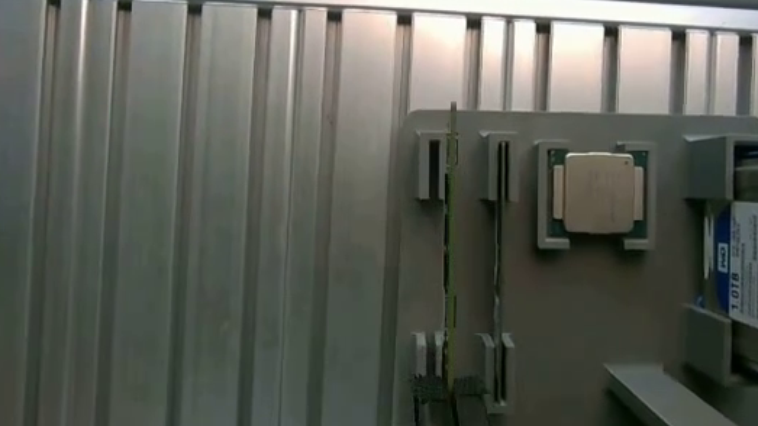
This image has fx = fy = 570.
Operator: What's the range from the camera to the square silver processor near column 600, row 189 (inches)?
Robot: 12.0 inches
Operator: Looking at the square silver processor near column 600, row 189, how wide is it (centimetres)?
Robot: 3.9 centimetres
